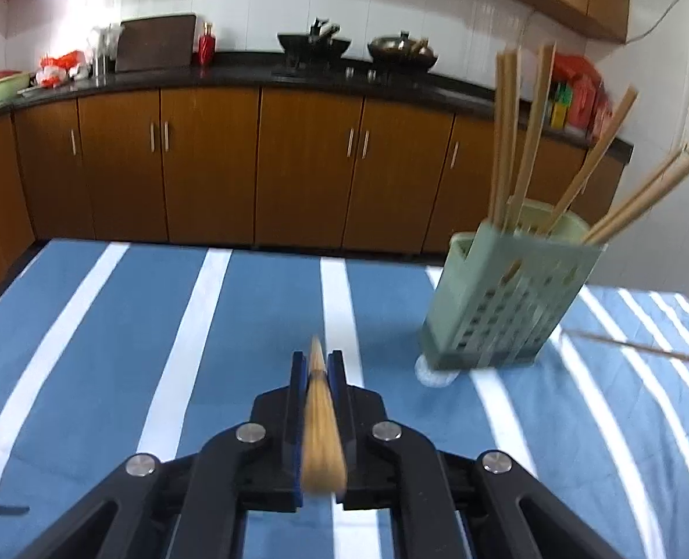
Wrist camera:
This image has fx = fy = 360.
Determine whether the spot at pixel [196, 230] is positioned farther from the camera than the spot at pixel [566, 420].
Yes

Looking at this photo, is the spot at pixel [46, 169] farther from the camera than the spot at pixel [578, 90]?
No

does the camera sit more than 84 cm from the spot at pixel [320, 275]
No

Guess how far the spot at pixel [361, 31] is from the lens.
147.9 cm

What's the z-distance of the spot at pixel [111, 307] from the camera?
29.0 cm

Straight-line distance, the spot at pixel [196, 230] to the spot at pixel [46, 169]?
78.0 cm

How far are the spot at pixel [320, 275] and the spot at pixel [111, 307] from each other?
22.3 cm

